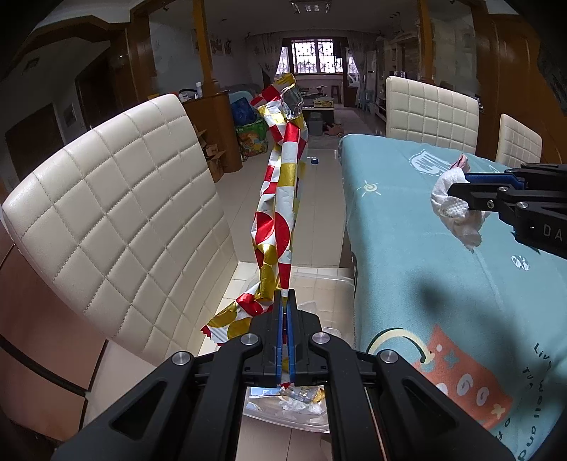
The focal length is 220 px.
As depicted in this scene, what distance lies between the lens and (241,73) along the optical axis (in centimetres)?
378.3

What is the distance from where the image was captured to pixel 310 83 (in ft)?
14.885

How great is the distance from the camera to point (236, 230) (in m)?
1.479

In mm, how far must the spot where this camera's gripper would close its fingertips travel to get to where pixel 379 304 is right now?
116

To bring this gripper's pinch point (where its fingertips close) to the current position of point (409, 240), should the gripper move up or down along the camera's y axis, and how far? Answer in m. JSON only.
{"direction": "up", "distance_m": 0.036}

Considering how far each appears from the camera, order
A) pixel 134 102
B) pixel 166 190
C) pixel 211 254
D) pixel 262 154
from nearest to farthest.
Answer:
pixel 166 190, pixel 211 254, pixel 134 102, pixel 262 154

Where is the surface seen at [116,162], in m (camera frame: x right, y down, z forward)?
(-0.250, -0.118, 0.239)

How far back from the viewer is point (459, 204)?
11.3cm

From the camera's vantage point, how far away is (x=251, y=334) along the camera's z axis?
0.258 feet

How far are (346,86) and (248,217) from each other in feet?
16.227

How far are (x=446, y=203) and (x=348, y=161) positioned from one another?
35.8cm

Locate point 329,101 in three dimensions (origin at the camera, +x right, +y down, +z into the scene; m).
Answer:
(0.670, -2.051, 2.683)

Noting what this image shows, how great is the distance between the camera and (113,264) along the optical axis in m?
0.240

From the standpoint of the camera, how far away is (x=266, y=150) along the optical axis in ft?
8.164

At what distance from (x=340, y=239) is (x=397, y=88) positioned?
943mm

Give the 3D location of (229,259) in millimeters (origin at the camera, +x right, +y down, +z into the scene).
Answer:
(-148, 48, 576)

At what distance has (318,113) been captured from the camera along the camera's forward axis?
2.694 metres

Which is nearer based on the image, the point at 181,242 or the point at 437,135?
the point at 181,242

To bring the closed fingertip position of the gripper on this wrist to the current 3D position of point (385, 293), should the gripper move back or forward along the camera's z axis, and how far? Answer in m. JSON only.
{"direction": "forward", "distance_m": 0.067}

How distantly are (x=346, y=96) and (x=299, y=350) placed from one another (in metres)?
5.927

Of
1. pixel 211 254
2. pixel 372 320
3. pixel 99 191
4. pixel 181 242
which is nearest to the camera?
pixel 372 320

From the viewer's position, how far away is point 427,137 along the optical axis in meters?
0.573

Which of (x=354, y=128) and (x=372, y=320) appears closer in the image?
(x=372, y=320)

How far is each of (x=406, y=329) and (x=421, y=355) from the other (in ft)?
0.096

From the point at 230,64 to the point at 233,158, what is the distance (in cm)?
303.7

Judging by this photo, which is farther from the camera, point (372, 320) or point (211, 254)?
point (211, 254)

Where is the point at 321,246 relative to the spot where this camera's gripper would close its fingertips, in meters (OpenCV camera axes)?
(0.228, -0.004, 1.159)
